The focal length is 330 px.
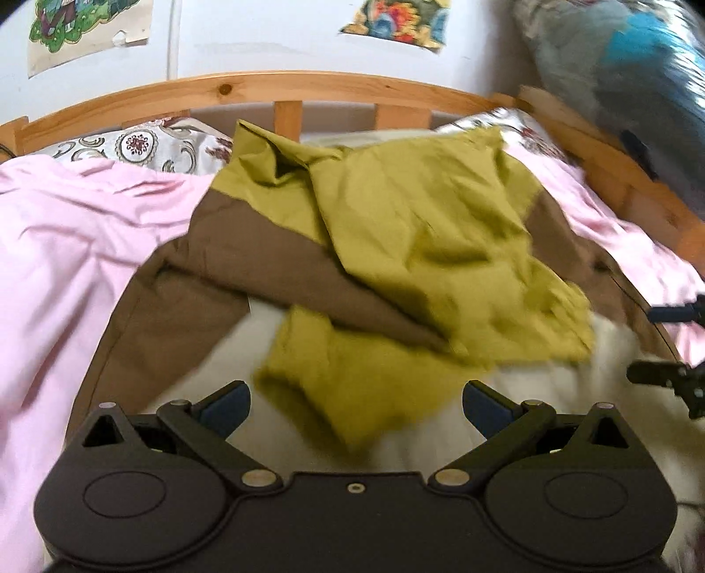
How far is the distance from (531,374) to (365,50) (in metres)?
0.631

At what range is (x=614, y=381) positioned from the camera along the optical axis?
23.2 cm

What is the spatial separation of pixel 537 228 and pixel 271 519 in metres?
0.444

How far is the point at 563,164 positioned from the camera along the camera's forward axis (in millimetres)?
480

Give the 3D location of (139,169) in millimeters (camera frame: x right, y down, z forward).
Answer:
(-280, -171, 329)

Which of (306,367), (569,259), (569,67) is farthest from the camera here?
(569,67)

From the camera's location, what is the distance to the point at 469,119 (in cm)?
55.1

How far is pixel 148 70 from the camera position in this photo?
374mm

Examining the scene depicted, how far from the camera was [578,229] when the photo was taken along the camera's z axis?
0.399 m

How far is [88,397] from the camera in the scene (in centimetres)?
15.6

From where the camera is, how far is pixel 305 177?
0.386 m

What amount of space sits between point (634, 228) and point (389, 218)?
16.28 inches

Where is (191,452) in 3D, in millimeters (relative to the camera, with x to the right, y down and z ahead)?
(-40, 36, 67)

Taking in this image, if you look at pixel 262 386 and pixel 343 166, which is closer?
pixel 262 386

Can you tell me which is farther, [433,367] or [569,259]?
[569,259]

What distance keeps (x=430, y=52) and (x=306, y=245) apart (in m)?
0.578

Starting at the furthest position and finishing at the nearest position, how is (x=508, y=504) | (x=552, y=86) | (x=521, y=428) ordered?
(x=552, y=86), (x=521, y=428), (x=508, y=504)

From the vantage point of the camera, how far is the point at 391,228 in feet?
1.068

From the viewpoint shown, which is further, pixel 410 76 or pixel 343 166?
pixel 410 76

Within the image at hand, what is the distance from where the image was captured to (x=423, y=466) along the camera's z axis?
186 mm

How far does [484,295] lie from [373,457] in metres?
0.151

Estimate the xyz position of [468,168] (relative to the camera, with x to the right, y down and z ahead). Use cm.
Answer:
(13.1, -16.0, 35.4)

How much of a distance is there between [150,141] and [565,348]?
0.558m
